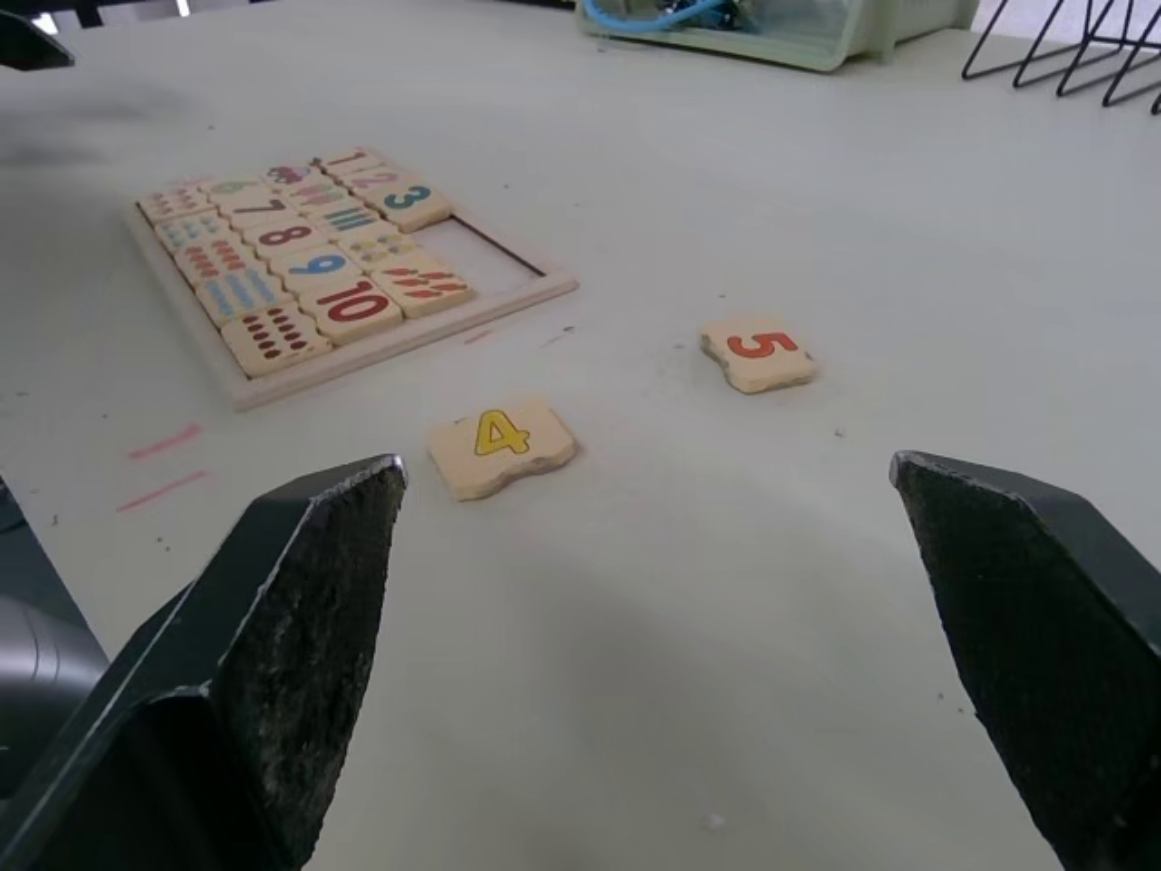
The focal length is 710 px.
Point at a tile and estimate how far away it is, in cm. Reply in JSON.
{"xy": [481, 452], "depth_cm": 19.2}
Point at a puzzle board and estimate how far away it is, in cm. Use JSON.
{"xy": [292, 271], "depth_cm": 27.4}
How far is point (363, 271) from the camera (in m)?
0.273
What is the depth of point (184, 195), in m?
0.337
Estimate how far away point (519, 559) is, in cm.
16.7
